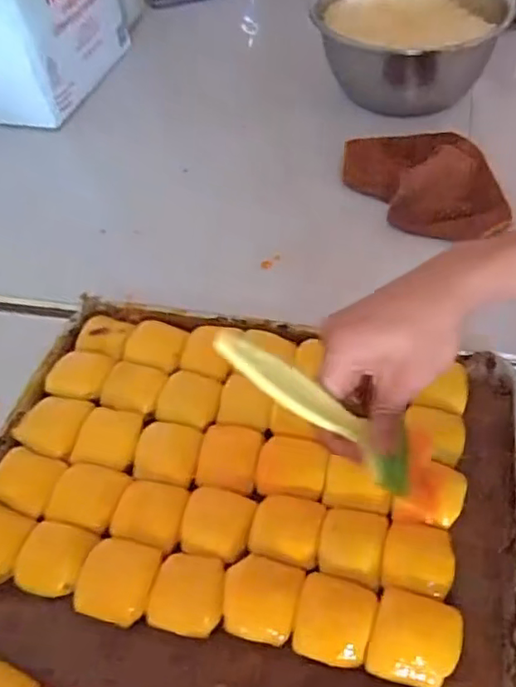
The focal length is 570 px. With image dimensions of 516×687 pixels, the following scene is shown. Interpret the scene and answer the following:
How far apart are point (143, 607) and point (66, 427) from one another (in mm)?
159

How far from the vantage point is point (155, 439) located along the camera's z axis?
0.468m

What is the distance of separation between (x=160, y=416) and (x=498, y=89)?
0.752 m

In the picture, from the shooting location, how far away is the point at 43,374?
512 mm

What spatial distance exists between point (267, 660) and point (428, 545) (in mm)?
130

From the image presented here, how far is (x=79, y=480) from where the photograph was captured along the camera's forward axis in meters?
0.453

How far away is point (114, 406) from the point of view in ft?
1.607

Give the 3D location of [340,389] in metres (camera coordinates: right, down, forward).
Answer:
(0.048, 0.026, 0.321)

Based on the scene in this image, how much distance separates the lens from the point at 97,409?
487mm

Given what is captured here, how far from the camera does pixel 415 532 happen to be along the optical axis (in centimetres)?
39.0

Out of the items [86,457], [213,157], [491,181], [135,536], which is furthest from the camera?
[213,157]

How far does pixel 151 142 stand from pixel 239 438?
2.117ft

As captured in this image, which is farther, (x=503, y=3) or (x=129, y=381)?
(x=503, y=3)

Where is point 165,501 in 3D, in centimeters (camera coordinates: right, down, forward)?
(-6.6, 11.7, 43.3)

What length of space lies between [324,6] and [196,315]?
48.3 cm

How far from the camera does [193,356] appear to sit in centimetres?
50.7

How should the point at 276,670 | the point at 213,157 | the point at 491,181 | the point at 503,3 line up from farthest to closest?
the point at 213,157 > the point at 503,3 > the point at 491,181 > the point at 276,670

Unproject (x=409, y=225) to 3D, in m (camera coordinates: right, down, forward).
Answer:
(0.162, -0.125, 0.595)

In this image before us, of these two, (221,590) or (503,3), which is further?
(503,3)

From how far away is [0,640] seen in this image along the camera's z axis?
0.397m

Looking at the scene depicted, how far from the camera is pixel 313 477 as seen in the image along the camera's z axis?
0.424 metres

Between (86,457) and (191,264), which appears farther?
(191,264)

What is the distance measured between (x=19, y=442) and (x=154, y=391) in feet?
0.358
